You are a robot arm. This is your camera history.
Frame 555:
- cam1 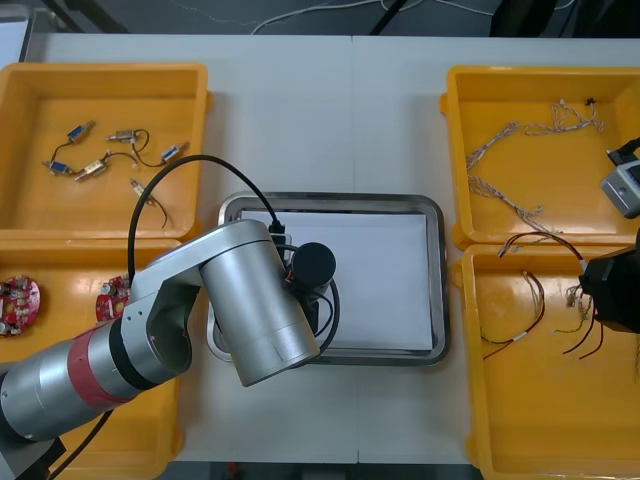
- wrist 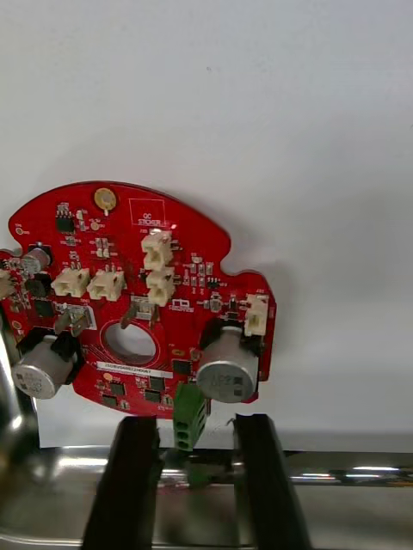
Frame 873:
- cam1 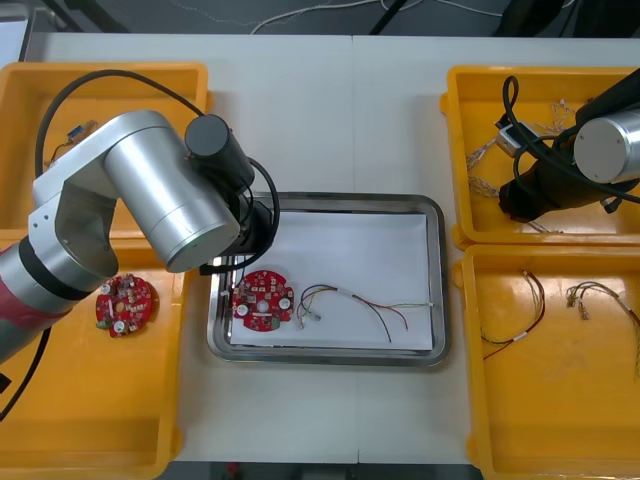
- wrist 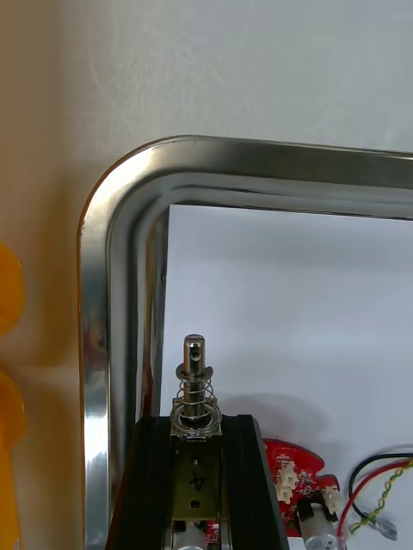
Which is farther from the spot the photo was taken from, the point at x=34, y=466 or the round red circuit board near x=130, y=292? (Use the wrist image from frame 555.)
the point at x=34, y=466
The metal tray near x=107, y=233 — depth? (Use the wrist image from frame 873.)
116 mm
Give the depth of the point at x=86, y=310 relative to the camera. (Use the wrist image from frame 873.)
121 mm
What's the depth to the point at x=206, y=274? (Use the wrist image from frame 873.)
148 mm
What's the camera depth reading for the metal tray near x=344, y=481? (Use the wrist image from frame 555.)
130 mm
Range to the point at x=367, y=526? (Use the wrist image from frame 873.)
187 mm
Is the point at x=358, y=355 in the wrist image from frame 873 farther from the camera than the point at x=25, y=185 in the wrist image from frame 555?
yes
